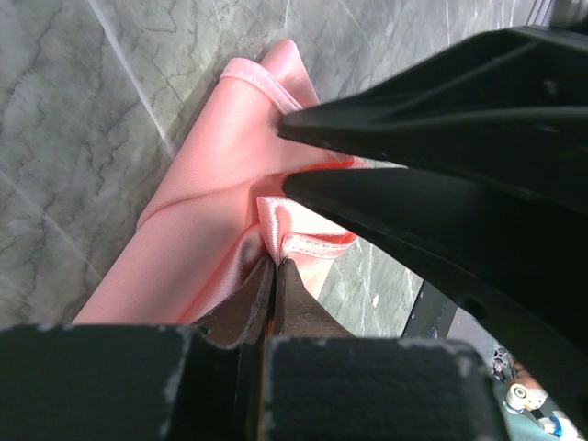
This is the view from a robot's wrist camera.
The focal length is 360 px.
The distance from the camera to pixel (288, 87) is 13.1 cm.
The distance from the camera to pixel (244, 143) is 12.5 cm.
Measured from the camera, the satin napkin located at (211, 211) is 12.4 cm away.
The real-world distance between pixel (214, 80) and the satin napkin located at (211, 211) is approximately 4.5 cm.
